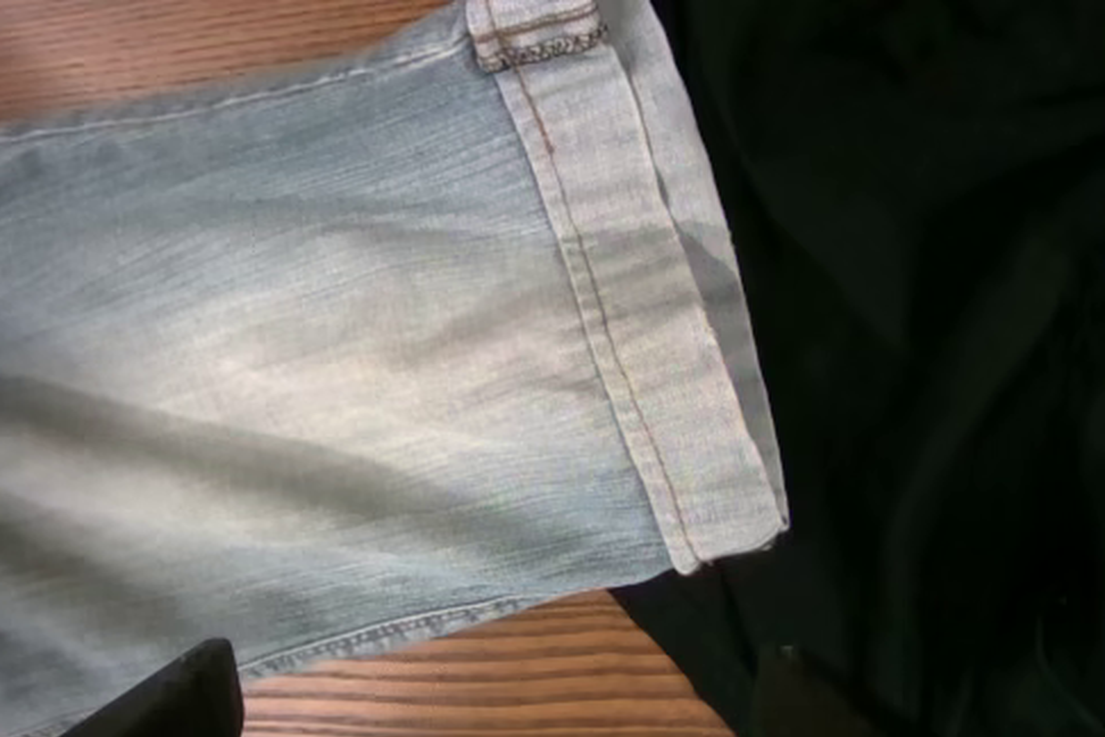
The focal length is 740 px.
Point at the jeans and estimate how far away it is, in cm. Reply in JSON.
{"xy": [276, 362], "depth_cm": 25.1}
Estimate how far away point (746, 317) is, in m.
0.213
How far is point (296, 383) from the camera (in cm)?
25.1
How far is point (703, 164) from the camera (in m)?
0.210
